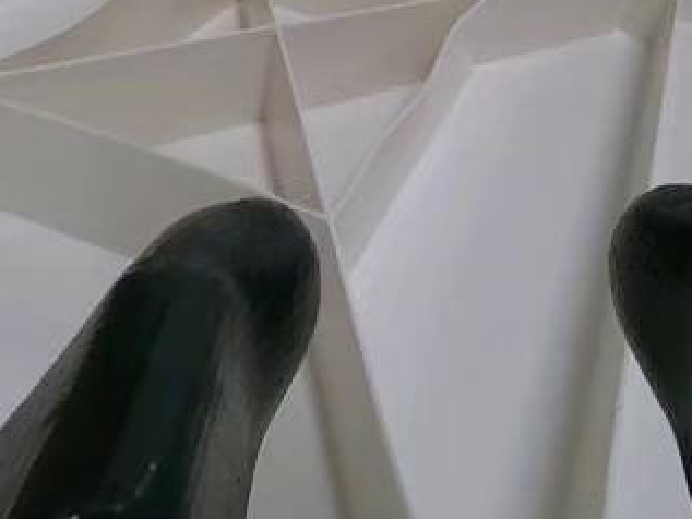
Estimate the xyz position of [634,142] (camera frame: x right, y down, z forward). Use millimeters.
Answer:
(84, -34, 256)

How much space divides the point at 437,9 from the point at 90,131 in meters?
0.122

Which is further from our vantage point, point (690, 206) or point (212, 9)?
point (212, 9)

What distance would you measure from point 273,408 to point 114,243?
111mm

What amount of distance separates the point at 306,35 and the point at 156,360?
0.615 feet

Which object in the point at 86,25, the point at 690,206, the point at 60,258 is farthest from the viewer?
the point at 86,25

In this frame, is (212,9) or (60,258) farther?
(212,9)

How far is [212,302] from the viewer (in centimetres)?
7.3

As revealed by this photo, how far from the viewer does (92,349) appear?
0.068 metres

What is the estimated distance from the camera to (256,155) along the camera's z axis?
226 mm

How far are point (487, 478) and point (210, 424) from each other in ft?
0.309

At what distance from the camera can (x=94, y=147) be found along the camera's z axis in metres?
0.184

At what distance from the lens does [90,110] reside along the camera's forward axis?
0.211m

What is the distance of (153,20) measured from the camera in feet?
0.902

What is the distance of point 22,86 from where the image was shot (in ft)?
0.655

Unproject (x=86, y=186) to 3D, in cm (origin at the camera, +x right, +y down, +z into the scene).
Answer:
(-5.4, -1.6, 18.9)

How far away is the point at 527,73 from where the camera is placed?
0.285m

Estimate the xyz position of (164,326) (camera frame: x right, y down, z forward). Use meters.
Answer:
(-0.014, 0.005, 0.069)

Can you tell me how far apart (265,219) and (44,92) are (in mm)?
128

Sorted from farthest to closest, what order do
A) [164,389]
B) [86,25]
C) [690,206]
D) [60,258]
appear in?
[86,25], [60,258], [690,206], [164,389]

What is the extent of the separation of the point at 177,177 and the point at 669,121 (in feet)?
0.546

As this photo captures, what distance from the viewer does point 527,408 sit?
0.544ft
